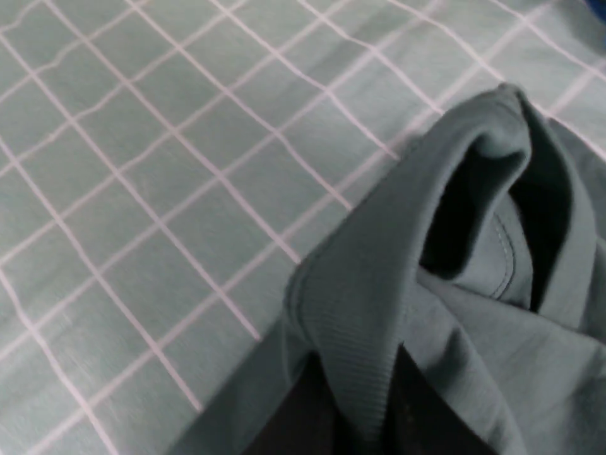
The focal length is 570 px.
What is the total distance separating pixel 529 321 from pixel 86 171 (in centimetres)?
24.2

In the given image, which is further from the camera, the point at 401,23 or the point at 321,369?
the point at 401,23

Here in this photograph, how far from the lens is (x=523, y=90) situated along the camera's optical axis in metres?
0.310

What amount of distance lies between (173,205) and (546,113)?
204 mm

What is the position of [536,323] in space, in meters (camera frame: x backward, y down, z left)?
(-0.237, 0.040, -0.099)

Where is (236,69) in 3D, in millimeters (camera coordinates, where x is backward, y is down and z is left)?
(-345, -94, 39)

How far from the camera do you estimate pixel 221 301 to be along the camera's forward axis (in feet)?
0.915

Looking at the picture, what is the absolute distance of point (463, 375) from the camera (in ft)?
0.714

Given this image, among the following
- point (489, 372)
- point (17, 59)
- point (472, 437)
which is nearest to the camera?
point (472, 437)

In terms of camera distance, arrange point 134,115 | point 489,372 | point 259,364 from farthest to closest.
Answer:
point 134,115, point 259,364, point 489,372

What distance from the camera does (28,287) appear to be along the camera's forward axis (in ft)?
0.971

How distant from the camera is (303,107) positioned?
1.053ft

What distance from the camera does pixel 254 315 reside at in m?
0.273

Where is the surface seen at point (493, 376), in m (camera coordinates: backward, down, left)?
(-0.227, 0.060, -0.077)

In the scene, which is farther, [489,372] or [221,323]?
[221,323]

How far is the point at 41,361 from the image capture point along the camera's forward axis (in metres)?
0.276

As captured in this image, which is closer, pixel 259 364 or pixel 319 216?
pixel 259 364

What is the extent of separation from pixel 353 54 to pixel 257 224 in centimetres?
12.0

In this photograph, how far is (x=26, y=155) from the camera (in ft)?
1.100

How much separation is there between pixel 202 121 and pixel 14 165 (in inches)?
4.22

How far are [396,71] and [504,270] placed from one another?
13.7 cm

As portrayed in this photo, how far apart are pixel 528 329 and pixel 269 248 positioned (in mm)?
128

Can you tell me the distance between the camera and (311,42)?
34.7cm
